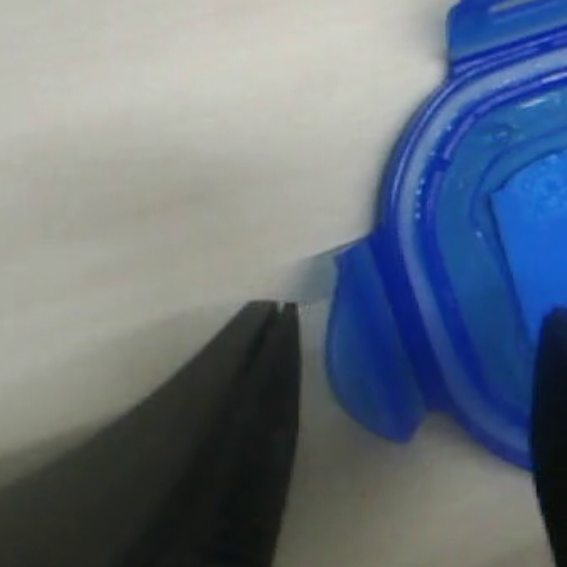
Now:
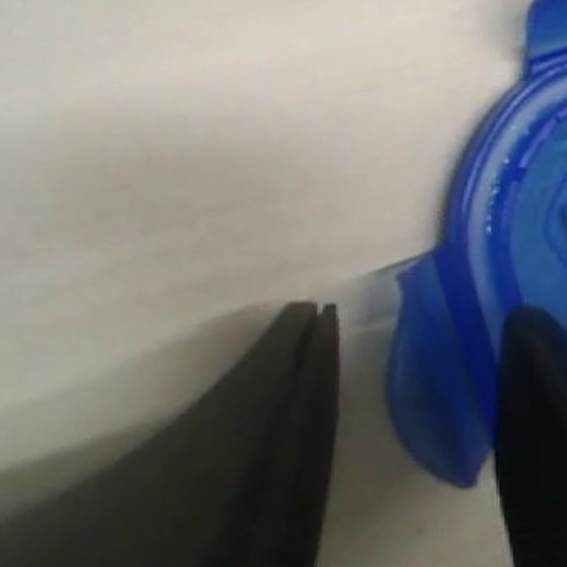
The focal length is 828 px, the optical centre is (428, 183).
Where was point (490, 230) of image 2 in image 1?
[418, 216]
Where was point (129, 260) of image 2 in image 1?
[85, 252]
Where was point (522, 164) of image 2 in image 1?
[445, 156]
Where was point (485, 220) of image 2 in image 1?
[414, 207]
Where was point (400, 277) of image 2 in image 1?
[337, 261]
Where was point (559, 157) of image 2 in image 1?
[481, 149]
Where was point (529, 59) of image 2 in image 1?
[450, 62]
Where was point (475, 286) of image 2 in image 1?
[405, 267]
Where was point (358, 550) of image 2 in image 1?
[305, 513]
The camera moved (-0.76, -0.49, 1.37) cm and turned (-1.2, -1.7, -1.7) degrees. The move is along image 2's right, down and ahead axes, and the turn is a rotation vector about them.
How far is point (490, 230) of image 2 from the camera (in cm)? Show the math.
Match in image 1: (418, 216)
Lens distortion: small
Corrected for the turn = (418, 216) rotated by (1.2, 1.7, 1.7) degrees = (442, 199)
Shift in x = 442 - 490 = -48 px
Pixels from centre = 442 - 428 = 14 px
Depth = (focal length * move right - pixels from centre * move ahead) / shift = (828 * (-0.76) - 14 * 1.37) / (-48) = (-629.28 - 19.18) / (-48) = -648.46 / (-48) = 13.5 cm
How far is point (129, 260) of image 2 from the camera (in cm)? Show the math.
Match in image 1: (85, 252)
Lens distortion: small
Corrected for the turn = (85, 252) rotated by (1.2, 1.7, 1.7) degrees = (112, 224)
Shift in y = 224 - 260 = -36 px
Pixels from centre = 224 - 183 = 41 px
Depth = (focal length * move down - pixels from centre * move ahead) / shift = (828 * (-0.49) - 41 * 1.37) / (-36) = (-405.72 - 56.17) / (-36) = -461.89 / (-36) = 12.8 cm
